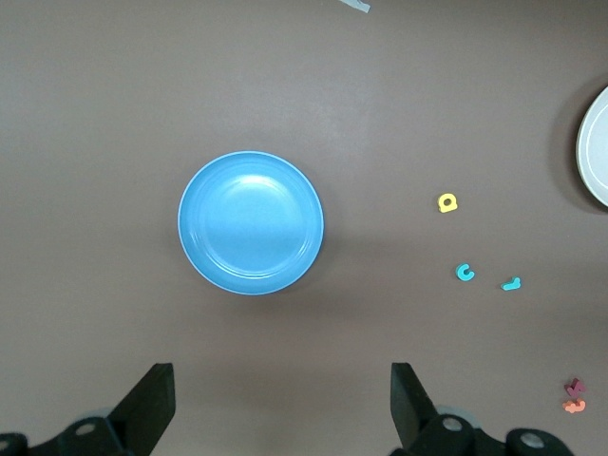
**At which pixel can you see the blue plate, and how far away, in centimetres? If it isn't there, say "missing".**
(252, 223), 51.8 cm

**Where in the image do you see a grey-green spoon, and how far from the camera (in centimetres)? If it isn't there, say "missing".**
missing

